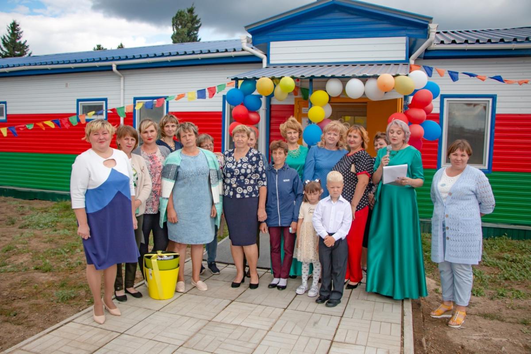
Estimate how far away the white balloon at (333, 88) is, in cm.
643.0
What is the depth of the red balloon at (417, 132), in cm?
576.2
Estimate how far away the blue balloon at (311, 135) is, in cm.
601.2
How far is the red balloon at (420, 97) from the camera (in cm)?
585.5
